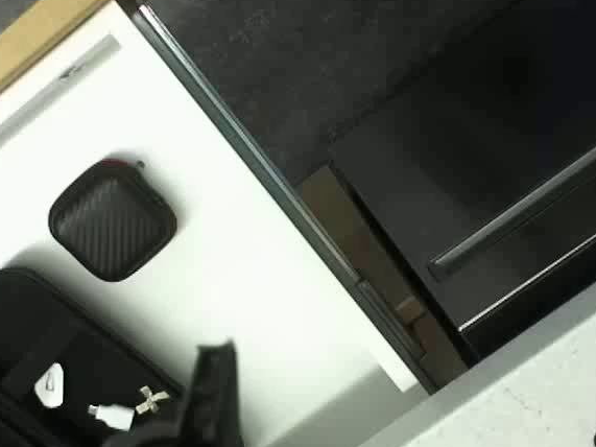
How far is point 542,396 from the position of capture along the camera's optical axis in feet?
1.490

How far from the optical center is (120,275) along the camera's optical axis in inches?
21.35

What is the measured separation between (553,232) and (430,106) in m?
0.268

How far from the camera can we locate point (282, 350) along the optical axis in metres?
0.591

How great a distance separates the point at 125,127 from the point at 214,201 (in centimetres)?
8.0

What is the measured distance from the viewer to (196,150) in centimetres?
54.1

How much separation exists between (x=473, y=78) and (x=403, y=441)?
433 millimetres

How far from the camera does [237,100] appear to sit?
1236 millimetres

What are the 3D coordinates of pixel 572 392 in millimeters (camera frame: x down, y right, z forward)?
(102, 165, 456)

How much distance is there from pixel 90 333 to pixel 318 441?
0.187 meters

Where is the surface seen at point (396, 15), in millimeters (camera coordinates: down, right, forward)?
(-323, 153, 1222)

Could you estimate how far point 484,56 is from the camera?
79.1 centimetres

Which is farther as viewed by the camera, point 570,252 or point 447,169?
point 447,169

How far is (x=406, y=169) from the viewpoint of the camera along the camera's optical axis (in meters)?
0.724

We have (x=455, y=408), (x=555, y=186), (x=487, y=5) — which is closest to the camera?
(x=455, y=408)

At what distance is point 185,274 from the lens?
56.7cm

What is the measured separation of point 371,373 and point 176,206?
0.196 meters

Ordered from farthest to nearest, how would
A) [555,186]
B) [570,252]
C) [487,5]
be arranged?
[487,5] → [555,186] → [570,252]

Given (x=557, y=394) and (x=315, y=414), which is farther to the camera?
(x=315, y=414)

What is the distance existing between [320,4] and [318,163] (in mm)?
247

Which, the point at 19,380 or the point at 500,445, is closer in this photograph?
the point at 500,445

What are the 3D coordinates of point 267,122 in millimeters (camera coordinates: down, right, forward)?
(-161, -49, 1251)

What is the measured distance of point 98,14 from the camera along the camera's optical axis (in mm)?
433
